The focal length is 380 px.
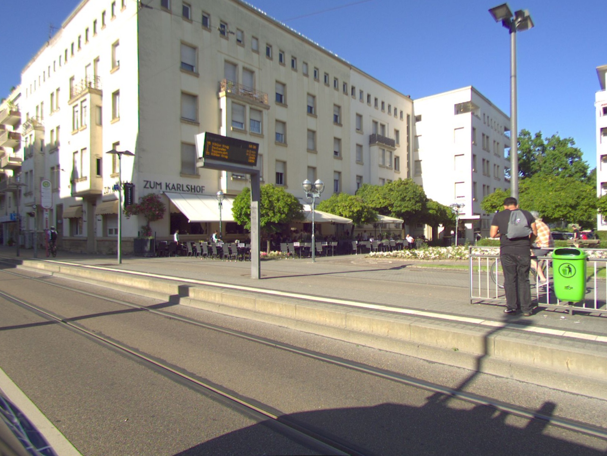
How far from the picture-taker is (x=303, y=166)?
112ft

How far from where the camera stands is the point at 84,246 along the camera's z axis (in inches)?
1141

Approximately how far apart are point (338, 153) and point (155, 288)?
31227 millimetres

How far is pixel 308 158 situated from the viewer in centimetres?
3448

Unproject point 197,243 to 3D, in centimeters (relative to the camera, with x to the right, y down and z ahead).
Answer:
(-669, 97, 2404)

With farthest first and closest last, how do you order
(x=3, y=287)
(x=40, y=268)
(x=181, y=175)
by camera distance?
1. (x=181, y=175)
2. (x=40, y=268)
3. (x=3, y=287)

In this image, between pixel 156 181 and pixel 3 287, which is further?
pixel 156 181

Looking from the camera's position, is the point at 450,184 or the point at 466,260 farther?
the point at 450,184

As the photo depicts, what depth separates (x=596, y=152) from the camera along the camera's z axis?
39504mm

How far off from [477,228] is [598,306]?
45036 millimetres

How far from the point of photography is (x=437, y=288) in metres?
8.30

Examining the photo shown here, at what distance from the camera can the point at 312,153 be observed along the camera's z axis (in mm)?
34859

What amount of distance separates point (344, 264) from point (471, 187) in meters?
33.9

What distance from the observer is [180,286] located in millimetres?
8443

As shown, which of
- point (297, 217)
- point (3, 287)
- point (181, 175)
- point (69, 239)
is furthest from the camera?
point (69, 239)

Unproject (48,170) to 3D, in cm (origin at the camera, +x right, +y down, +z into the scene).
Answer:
(-2327, -509, 3523)

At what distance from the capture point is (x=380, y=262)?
17506 millimetres

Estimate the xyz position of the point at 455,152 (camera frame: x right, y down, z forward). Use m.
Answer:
(18.73, -9.02, 46.05)

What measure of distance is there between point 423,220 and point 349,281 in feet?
104

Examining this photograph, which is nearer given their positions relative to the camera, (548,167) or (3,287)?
(3,287)

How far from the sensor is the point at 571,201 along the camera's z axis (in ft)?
90.7

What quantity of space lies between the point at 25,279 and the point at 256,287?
10.5 m

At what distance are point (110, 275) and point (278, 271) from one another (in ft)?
16.8
